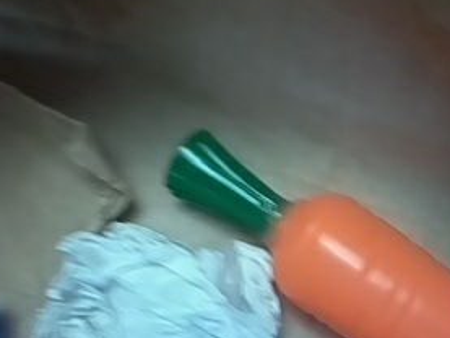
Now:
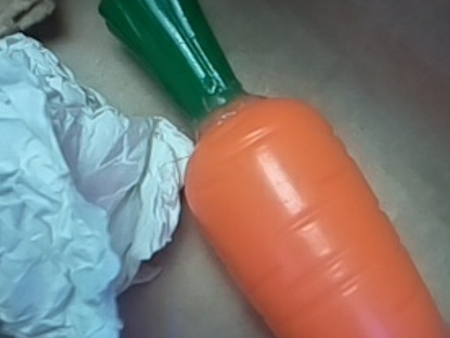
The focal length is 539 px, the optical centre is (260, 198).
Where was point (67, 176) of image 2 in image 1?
[224, 301]
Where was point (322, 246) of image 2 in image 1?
[386, 282]
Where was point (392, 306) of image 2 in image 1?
[449, 304]
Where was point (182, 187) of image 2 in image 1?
[274, 283]
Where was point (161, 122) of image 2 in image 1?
[235, 244]
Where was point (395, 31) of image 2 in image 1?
[367, 117]
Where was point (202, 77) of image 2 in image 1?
[258, 204]
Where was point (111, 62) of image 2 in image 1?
[180, 216]
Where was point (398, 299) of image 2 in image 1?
out of view
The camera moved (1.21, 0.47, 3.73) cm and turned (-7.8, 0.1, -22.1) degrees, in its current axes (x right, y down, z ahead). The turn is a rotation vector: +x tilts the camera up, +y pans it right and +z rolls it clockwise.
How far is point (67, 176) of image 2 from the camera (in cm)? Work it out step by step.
Match in image 1: (224, 301)
Lens distortion: small
Without the rotation = (224, 301) rotated by (7.8, -0.1, 22.1) degrees = (202, 207)
Disparity in x = 202 - 67 = 135 px
Pixels from centre = 202 - 260 = -58 px
Depth = (focal length * move right - pixels from centre * move ahead) / disparity = (539 * 1.21 - (-58) * 3.73) / 135 = (652.19 - (-216.34)) / 135 = 868.53 / 135 = 6.4 cm
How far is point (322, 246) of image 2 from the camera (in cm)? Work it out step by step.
Match in image 1: (386, 282)
Lens distortion: small
Without the rotation = (386, 282) rotated by (7.8, -0.1, 22.1) degrees = (357, 250)
Disparity in x = 357 - 322 = 35 px
Pixels from centre = 357 - 260 = 97 px
Depth = (focal length * move right - pixels from centre * move ahead) / disparity = (539 * 1.21 - 97 * 3.73) / 35 = (652.19 - 361.81) / 35 = 290.38 / 35 = 8.3 cm
